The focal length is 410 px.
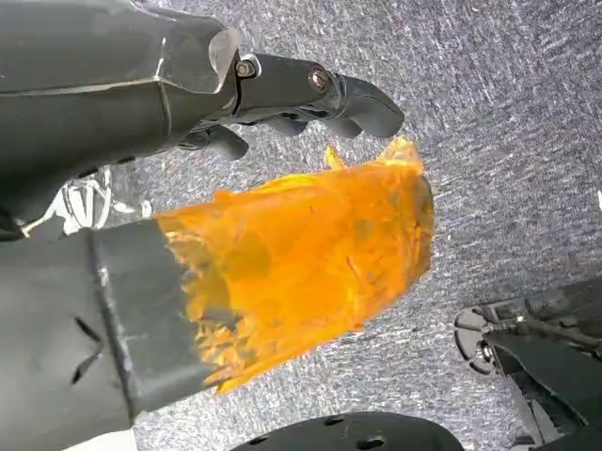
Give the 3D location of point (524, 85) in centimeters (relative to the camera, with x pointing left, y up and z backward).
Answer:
(-26.9, 16.9, -49.5)

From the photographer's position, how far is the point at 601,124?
1.478ft

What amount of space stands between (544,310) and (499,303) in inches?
1.98

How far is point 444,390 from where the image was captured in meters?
0.571

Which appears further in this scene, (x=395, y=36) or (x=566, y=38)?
(x=395, y=36)

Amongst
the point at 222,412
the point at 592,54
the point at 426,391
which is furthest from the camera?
the point at 222,412

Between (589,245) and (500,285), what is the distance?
0.105 m

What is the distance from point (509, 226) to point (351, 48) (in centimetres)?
35.8

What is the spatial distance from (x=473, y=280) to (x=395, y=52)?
34.2 centimetres

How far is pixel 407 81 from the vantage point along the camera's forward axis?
1.927ft

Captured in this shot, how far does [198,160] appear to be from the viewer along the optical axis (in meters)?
0.867

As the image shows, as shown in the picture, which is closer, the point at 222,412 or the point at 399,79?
the point at 399,79

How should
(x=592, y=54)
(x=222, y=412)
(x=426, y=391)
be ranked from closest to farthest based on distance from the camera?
(x=592, y=54) → (x=426, y=391) → (x=222, y=412)

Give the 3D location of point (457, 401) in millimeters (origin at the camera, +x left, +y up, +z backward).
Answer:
(-215, -243, -561)

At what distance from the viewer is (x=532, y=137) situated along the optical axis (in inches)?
19.31

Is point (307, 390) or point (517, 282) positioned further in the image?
point (307, 390)

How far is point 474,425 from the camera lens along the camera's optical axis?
0.550 m

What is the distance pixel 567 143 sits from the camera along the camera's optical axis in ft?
1.541

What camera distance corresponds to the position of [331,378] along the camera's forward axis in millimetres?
687

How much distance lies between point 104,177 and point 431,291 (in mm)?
851

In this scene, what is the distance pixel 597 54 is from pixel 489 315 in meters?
0.320

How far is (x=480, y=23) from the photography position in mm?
524

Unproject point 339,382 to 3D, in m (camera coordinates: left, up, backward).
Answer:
(-0.063, -0.262, -0.678)
